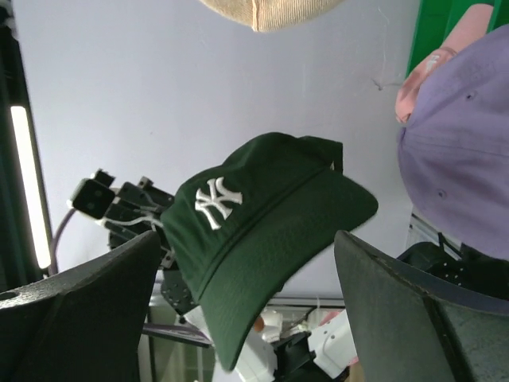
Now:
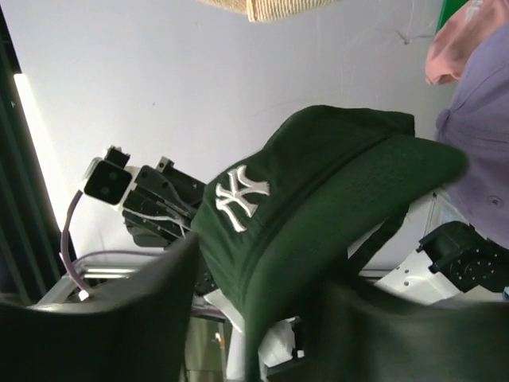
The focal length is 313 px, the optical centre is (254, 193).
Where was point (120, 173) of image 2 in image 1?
moved
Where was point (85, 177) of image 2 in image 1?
moved
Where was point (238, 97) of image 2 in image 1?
[231, 129]
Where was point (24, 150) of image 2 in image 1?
[11, 180]
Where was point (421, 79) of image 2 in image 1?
[393, 119]
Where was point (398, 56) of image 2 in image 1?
[374, 100]
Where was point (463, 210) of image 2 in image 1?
[420, 207]
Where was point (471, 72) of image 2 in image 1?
[419, 97]
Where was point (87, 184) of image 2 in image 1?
moved
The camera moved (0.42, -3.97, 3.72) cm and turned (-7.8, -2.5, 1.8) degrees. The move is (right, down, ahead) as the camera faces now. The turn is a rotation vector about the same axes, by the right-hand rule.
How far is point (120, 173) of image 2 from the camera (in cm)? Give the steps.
In image 1: it moved, so can't triangulate
Estimated depth ≈ 33.8 cm
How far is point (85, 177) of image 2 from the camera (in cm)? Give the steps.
In image 1: it moved, so can't triangulate
Estimated depth ≈ 33.1 cm
